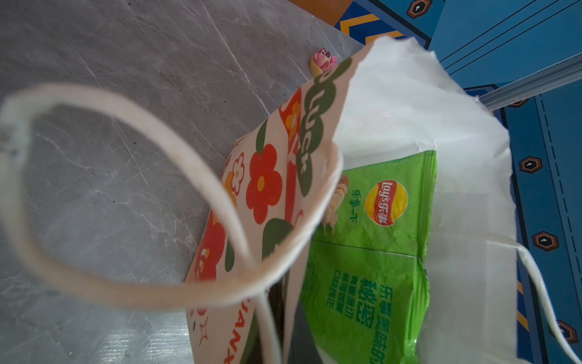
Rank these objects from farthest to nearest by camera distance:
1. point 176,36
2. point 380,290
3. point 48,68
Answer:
point 176,36 → point 48,68 → point 380,290

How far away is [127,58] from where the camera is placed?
293 millimetres

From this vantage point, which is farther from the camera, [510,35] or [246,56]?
[510,35]

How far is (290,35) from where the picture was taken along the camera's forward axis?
426 millimetres

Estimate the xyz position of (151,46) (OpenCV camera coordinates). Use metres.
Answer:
(-0.202, -0.187, 0.310)

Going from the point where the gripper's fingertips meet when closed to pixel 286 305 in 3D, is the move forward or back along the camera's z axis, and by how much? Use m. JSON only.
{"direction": "back", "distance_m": 0.017}

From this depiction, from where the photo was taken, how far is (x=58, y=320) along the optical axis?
0.224 metres

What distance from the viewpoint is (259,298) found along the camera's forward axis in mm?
81

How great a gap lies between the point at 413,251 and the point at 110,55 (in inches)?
16.55

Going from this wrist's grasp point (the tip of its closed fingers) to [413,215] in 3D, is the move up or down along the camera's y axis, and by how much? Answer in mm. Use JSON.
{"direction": "up", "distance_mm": 25}

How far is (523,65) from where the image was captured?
56.3 centimetres

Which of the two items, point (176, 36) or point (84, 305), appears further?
point (176, 36)

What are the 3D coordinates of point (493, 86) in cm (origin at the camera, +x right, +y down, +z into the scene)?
(66.4, -27.2, 64.6)

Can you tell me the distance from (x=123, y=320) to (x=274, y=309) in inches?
10.99

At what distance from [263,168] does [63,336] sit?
29.4 centimetres

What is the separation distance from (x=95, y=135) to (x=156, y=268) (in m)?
0.179

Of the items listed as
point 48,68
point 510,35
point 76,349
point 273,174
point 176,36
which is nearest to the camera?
point 273,174

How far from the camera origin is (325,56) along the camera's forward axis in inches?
16.00

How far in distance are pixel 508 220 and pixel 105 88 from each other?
0.463 metres

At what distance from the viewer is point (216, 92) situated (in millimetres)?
340

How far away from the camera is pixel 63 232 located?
236mm

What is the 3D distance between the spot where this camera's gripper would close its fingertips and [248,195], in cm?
7.8

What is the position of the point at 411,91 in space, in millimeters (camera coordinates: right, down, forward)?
(75, -49, 121)

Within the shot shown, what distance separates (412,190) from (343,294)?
0.097 metres

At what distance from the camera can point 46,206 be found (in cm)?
23.4

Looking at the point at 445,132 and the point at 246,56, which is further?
the point at 246,56

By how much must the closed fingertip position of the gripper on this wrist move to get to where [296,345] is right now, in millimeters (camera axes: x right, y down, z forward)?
(4, -4, -33)
